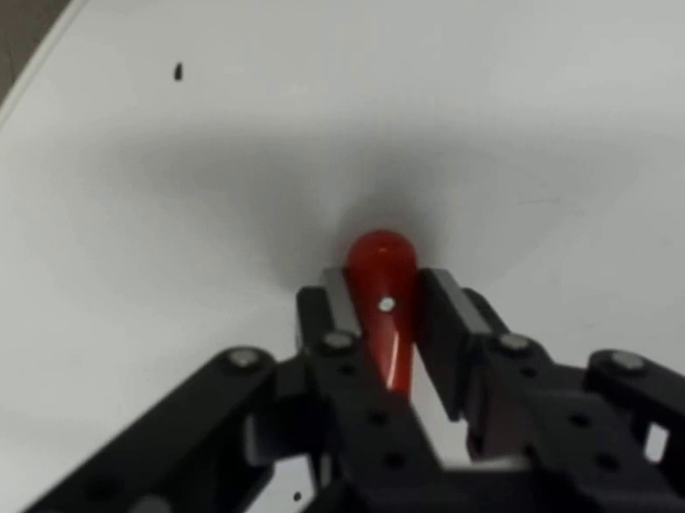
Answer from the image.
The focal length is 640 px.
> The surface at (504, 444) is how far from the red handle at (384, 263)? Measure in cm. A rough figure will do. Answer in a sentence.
The 3D distance between the red handle at (384, 263) and the surface at (504, 444) comes to 5 cm.
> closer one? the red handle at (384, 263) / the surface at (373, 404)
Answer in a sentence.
Between the red handle at (384, 263) and the surface at (373, 404), the lens is nearest to the surface at (373, 404).
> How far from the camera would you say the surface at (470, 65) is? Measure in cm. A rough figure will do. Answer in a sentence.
The z-distance from the camera to the surface at (470, 65) is 15 cm.
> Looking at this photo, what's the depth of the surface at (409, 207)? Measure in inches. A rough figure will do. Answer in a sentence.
In this image, the depth of the surface at (409, 207) is roughly 6 in.
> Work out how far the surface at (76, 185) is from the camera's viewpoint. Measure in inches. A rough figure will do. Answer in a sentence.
Measured from the camera, the surface at (76, 185) is 6 in away.
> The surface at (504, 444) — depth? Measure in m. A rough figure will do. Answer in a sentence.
The surface at (504, 444) appears at a camera distance of 0.12 m.
